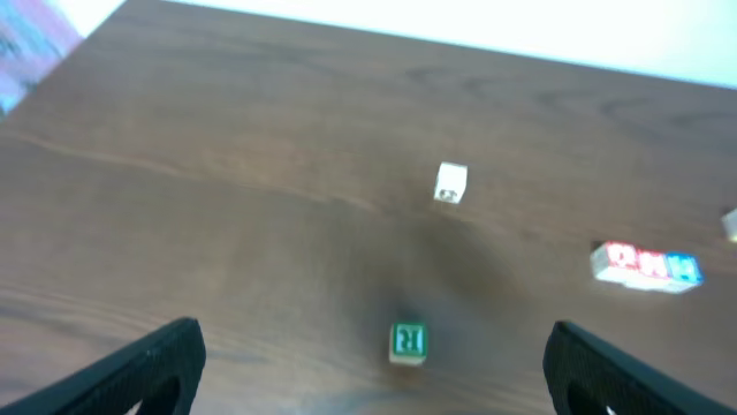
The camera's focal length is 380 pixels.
how much do we shift the wrist sideways to center the fingers on the cube at 615,255 -> Right by 25.3 cm.
Distance from the end of the fingers to the block at 408,339, please. -> Approximately 25.1 cm.
Quick check: fingertips to the cube at 615,255, along the approach axis, how far? -> Approximately 25.4 cm.
